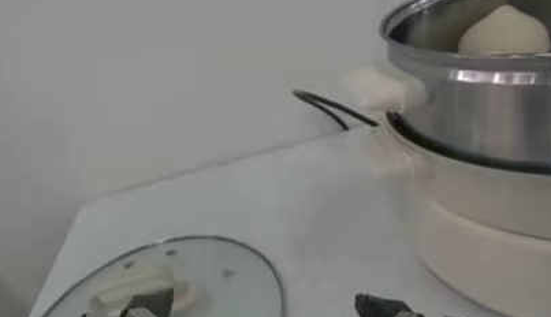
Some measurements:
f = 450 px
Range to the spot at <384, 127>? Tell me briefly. In this image, the depth of the spot at <384, 127> is roughly 0.401 m.
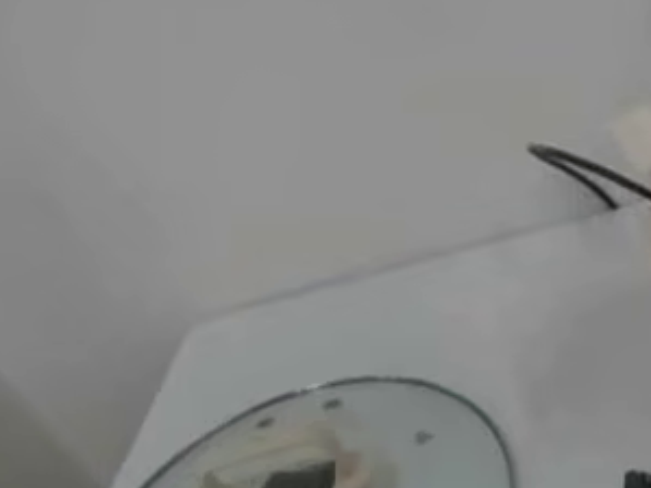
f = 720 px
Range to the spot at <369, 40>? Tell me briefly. In this image, the depth of the spot at <369, 40> is roughly 0.646 m.
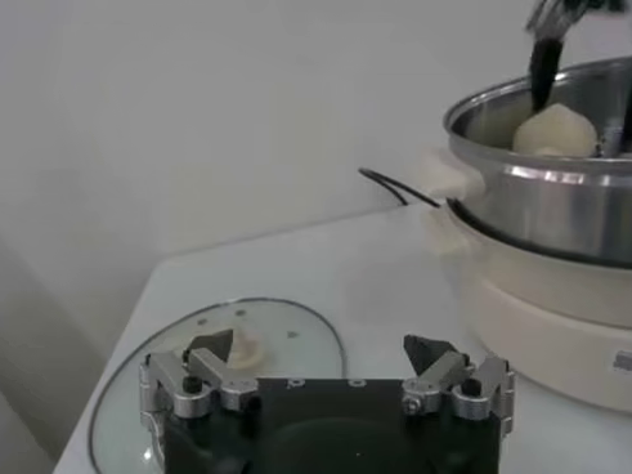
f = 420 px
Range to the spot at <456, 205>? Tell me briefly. In this image, the depth of the spot at <456, 205> is roughly 0.390 m.
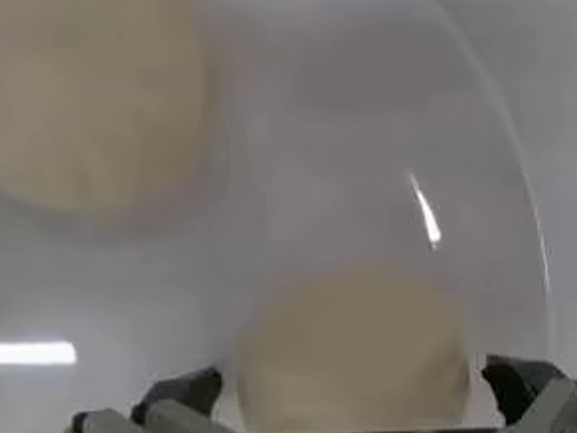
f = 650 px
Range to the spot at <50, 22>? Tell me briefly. In this image, the depth of the spot at <50, 22> is roughly 0.202 m.
